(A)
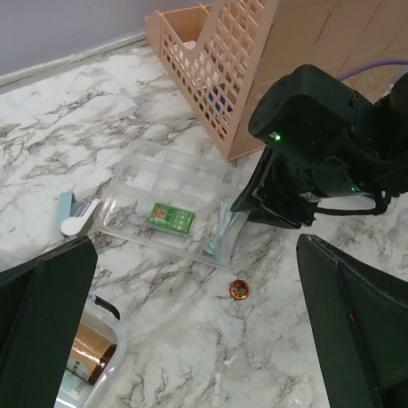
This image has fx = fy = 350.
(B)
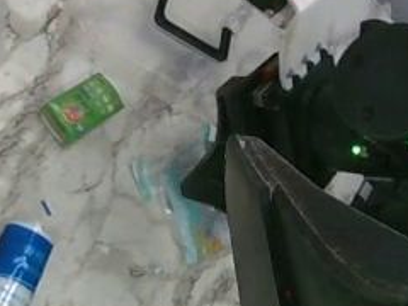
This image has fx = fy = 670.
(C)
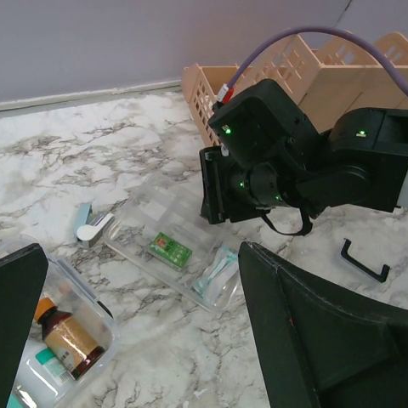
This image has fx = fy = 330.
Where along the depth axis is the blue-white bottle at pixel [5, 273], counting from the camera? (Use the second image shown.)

The depth is 39.5 centimetres.

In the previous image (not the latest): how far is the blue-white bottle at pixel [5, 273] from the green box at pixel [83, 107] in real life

That's roughly 13.3 centimetres.

